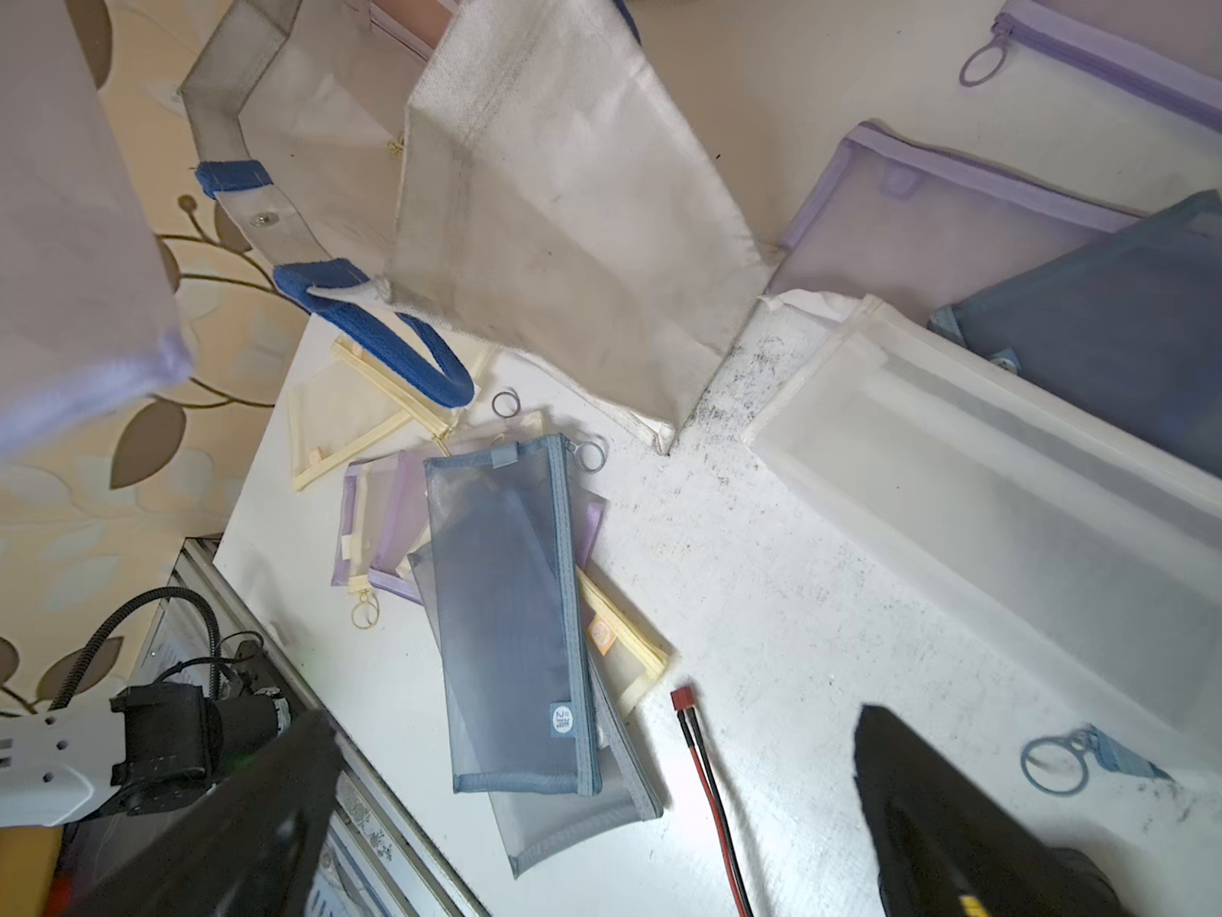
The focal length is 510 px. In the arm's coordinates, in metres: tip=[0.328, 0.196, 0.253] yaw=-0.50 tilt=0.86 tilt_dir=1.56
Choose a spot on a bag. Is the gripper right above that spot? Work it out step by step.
Bag: pixel (555, 200)
Where the gripper would land: (789, 648)
Error right in the image ≈ -0.054 m
Error up in the image ≈ 0.182 m
Image right, in the arm's axes = (cos(yaw), sin(yaw)) = (cos(-0.50), sin(-0.50)) = (0.878, -0.479)
Image up, in the arm's axes = (-sin(yaw), cos(yaw)) = (0.479, 0.878)
Move = error right · image right + error up · image up = -0.054 · (0.878, -0.479) + 0.182 · (0.479, 0.878) = (0.040, 0.186) m
Target = tip + move = (0.328, 0.196) + (0.040, 0.186) = (0.368, 0.382) m
Length of the move = √(0.040² + 0.186²) = 0.190 m
Lined up (within 0.02 m)? 0.190 ≥ 0.02, so no
